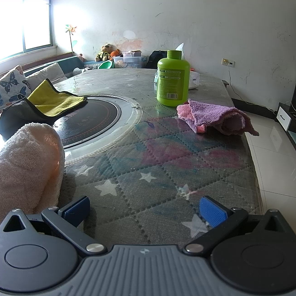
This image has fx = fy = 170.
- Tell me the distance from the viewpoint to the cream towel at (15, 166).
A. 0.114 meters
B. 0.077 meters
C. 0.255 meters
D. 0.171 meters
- A
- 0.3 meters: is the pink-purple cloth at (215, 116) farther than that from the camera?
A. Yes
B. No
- B
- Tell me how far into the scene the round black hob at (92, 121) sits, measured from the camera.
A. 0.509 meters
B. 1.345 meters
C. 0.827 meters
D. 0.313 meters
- D
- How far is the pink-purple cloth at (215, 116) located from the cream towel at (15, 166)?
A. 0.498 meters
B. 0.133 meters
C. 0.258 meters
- C
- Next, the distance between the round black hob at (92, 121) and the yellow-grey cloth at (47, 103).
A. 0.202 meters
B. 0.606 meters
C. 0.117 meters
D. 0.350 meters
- A
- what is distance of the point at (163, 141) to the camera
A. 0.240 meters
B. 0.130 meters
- A
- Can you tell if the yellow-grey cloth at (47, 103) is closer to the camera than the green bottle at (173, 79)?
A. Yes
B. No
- B
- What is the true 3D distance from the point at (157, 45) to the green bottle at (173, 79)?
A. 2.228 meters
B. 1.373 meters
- A
